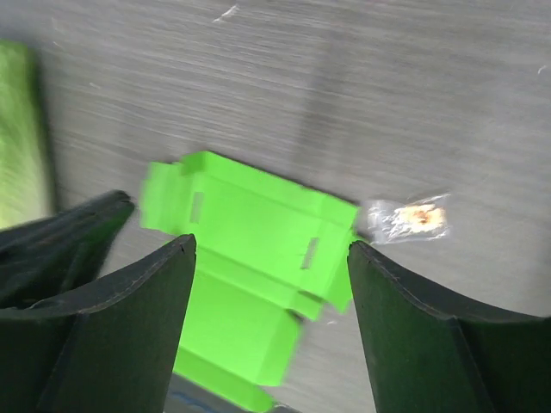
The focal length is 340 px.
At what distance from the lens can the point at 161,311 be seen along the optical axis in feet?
0.359

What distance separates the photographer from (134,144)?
1.113 ft

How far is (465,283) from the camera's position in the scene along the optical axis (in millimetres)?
276

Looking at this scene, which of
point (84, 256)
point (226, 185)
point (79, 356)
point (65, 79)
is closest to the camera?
point (79, 356)

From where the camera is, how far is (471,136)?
246 mm

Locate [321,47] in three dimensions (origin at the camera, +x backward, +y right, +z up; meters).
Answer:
(-0.261, 0.035, 0.123)

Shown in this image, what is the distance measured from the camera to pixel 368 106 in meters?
0.262

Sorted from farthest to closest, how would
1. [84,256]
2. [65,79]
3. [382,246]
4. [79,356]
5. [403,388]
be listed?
[65,79], [382,246], [84,256], [403,388], [79,356]

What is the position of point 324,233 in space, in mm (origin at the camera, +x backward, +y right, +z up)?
(-302, 42, -25)

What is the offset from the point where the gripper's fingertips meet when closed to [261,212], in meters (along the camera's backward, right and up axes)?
(-0.166, -0.012, 0.012)

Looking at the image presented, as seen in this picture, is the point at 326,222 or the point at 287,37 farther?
the point at 326,222

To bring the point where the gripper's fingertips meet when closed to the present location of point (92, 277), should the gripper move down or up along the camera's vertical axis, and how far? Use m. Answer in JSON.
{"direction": "down", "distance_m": 0.031}

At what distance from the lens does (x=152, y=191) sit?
347 mm

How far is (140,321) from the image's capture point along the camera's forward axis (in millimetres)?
93

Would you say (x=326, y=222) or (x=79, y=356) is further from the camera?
(x=326, y=222)

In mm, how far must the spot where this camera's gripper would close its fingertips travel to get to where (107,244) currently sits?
136

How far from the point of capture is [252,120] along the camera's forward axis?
294mm

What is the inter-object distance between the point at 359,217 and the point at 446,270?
8.4 centimetres

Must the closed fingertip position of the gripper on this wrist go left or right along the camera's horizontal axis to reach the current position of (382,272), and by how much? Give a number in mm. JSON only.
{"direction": "right", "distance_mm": 36}

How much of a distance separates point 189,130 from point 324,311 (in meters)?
0.214

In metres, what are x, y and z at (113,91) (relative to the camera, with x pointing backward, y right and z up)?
(-0.330, -0.161, 0.113)

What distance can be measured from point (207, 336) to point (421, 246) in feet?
0.815

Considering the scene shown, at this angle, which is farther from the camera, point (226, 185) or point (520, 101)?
point (226, 185)

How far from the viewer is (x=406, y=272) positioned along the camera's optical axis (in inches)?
4.09

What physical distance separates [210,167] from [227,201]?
0.036m

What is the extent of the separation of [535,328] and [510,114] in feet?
0.801

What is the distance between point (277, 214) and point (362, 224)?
0.249 feet
